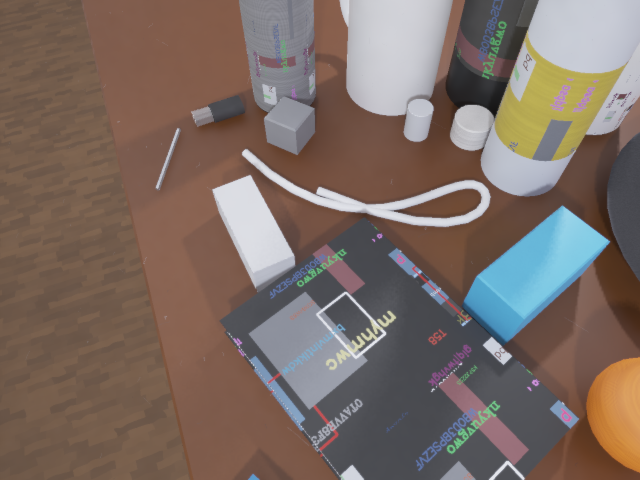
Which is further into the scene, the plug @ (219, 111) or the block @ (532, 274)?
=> The plug, I'd say.
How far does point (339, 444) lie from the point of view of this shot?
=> I'd say 28.0 centimeters.
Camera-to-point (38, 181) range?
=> The camera is 133.8 centimeters from point (38, 181).
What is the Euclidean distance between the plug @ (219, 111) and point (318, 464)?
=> roughly 28.0 centimeters
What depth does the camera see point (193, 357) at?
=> Depth: 32.7 centimeters.
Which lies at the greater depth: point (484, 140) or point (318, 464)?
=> Point (484, 140), I'd say.
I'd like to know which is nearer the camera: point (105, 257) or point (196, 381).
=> Point (196, 381) is nearer the lens.
